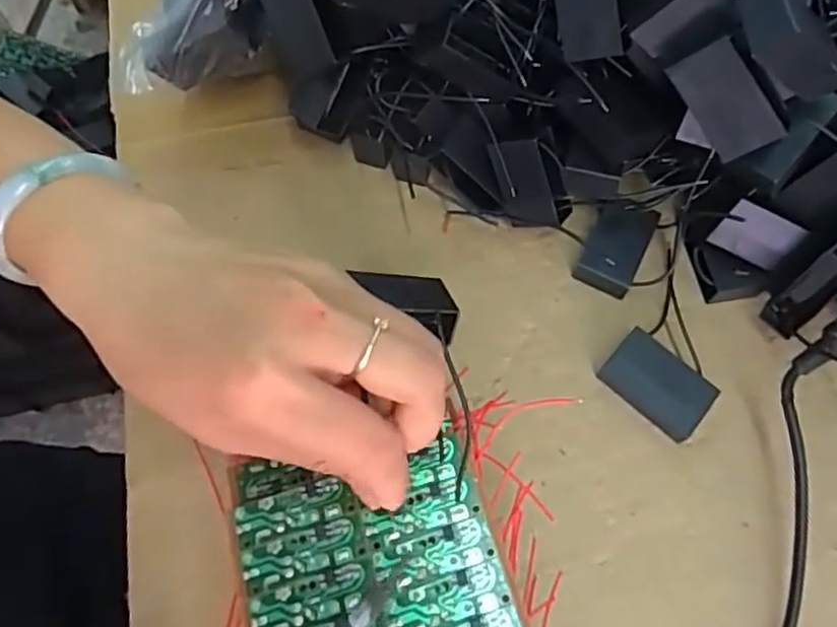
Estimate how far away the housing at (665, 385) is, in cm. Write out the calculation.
Edge pixels: (615, 348), (703, 420)
Real size ≈ 5.4 cm
Size in the image = √((703 − 615)² + (420 − 348)²) = 114 px
Focal length ≈ 680 px
Distance from the camera = focal length × real size ÷ size in the image = 680 × 5.4 ÷ 114 = 32.2 cm
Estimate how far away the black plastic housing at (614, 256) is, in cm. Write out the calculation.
Edge pixels: (637, 205), (600, 292)
Real size ≈ 4.9 cm
Size in the image = √((637 − 600)² + (292 − 205)²) = 95 px
Distance from the camera = focal length × real size ÷ size in the image = 680 × 4.9 ÷ 95 = 35.1 cm
